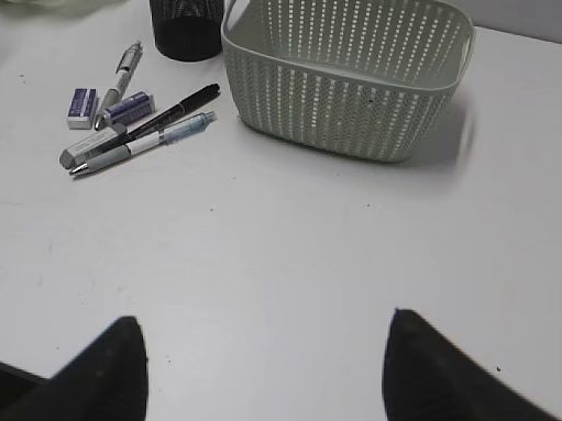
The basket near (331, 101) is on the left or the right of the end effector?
right
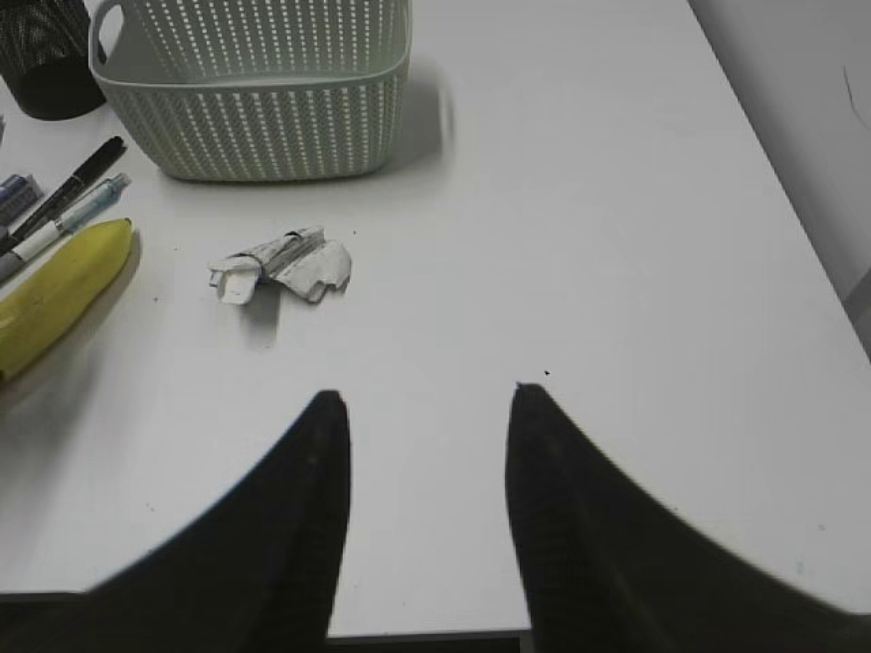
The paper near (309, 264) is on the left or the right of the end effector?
left
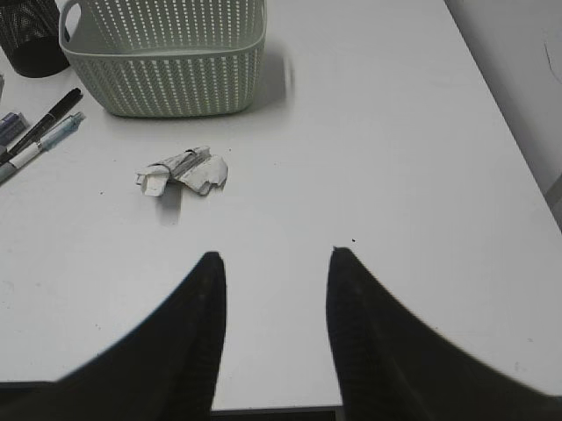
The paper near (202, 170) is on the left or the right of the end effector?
left
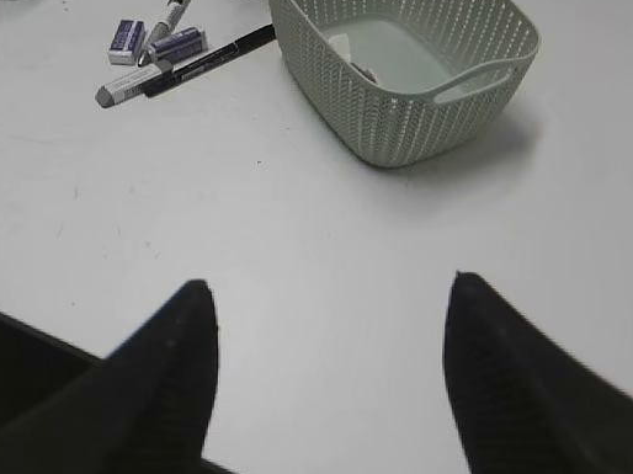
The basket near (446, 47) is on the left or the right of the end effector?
right
